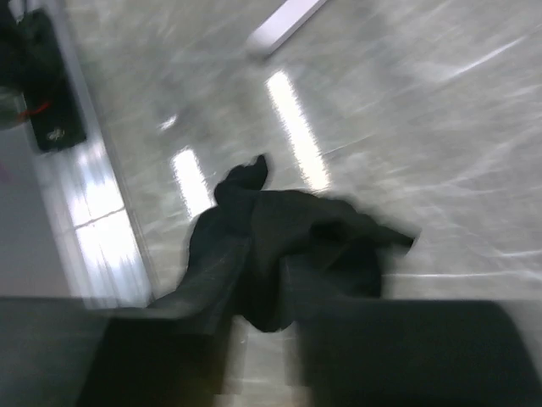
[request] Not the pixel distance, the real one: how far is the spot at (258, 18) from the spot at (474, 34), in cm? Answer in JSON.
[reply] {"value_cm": 28.4}
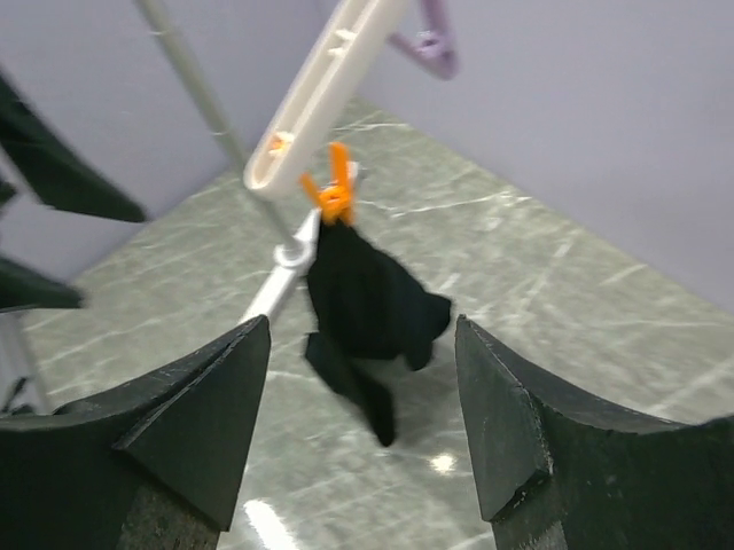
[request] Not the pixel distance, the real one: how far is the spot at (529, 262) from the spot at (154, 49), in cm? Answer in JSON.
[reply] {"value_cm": 61.9}
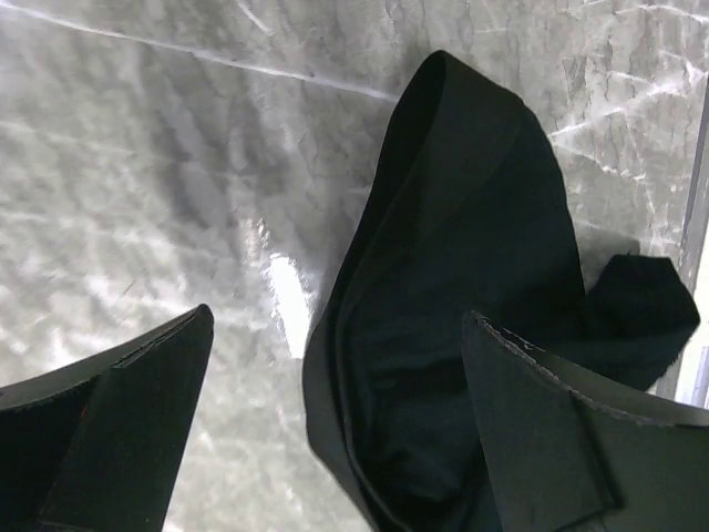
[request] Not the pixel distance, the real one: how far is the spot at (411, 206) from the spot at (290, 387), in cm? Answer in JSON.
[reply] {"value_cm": 10.7}
